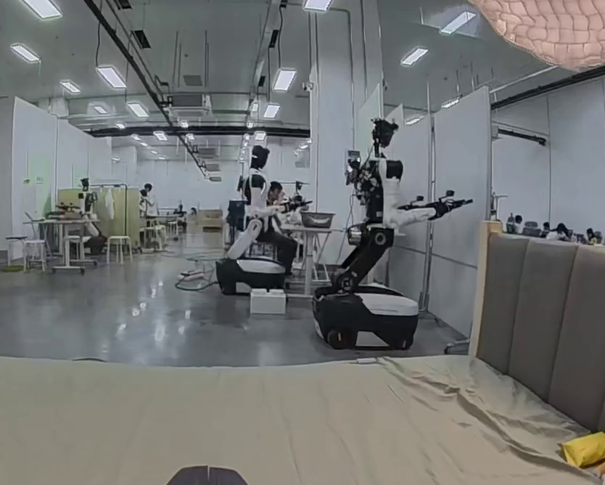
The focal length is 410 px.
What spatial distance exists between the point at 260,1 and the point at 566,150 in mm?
6173

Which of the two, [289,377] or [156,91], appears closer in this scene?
[289,377]

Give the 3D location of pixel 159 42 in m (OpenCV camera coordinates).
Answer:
(-2.451, -3.790, 6.814)

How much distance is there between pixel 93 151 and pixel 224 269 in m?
4.258

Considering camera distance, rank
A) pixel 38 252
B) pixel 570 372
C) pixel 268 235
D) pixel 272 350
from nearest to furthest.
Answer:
pixel 570 372
pixel 272 350
pixel 268 235
pixel 38 252

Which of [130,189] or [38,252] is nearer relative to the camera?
[38,252]

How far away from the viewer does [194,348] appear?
8.273 ft

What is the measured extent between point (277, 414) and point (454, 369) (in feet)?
1.710

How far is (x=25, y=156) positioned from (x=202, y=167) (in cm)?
309.4

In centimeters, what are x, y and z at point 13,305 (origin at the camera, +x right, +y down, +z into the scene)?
(-277.8, 56.1, 327.0)

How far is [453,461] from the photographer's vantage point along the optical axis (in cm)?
59.1

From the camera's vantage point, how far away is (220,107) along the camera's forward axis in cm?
750.5

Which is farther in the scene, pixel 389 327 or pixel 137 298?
pixel 137 298

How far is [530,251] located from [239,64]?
297.72 inches

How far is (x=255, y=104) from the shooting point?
7229 millimetres

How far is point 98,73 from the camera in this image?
657.7cm

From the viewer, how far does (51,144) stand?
6.373 metres

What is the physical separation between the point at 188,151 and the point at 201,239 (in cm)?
157.8

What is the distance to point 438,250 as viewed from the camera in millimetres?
3361

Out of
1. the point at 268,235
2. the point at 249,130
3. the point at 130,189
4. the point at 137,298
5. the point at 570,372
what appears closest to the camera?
the point at 570,372

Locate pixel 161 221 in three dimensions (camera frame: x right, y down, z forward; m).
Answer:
(-2.333, -0.387, 6.594)

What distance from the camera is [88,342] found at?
8.193 feet

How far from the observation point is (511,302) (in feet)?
3.176
